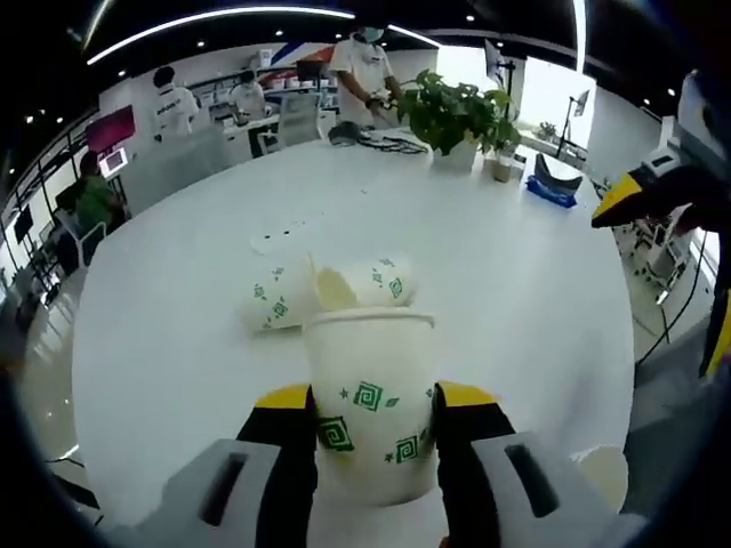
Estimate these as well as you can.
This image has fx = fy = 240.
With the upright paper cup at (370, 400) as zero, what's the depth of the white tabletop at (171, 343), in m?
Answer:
0.139 meters
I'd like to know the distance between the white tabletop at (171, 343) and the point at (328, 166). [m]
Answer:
0.605 meters
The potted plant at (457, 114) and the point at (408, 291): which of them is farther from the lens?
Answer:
the potted plant at (457, 114)
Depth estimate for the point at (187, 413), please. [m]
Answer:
0.161 meters
